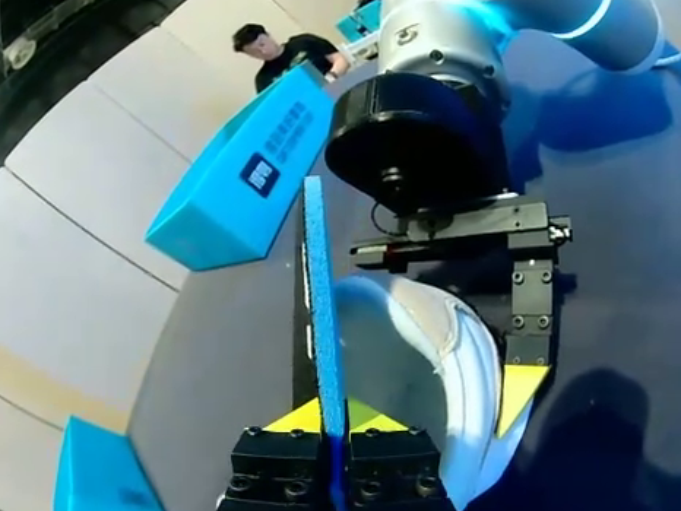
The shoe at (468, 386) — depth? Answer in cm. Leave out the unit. 9.1
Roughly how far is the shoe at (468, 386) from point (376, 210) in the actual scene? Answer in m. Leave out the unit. 0.259
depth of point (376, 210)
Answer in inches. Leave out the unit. 13.1
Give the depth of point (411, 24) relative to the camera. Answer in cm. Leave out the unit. 16.4
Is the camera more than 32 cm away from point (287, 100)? Yes
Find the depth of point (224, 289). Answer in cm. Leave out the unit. 47.3
